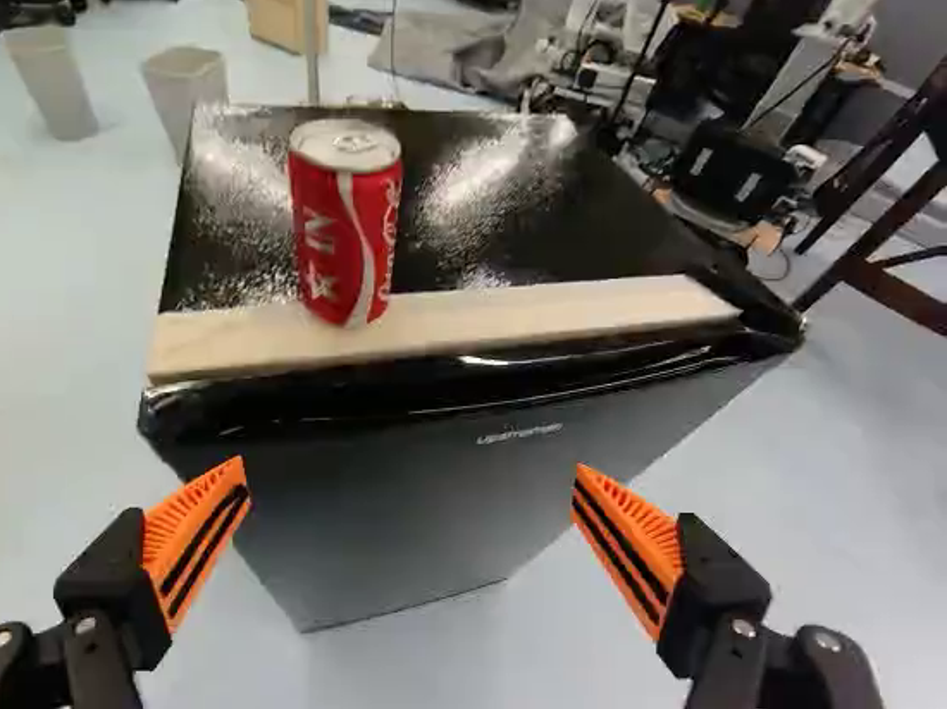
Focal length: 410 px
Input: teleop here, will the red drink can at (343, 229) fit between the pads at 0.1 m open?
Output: Yes
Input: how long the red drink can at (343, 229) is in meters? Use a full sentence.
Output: Physically, the red drink can at (343, 229) is about 0.114 m in length.
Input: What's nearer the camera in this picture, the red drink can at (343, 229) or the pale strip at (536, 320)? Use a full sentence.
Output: From the camera's viewpoint, the closer of the red drink can at (343, 229) and the pale strip at (536, 320) is the red drink can.
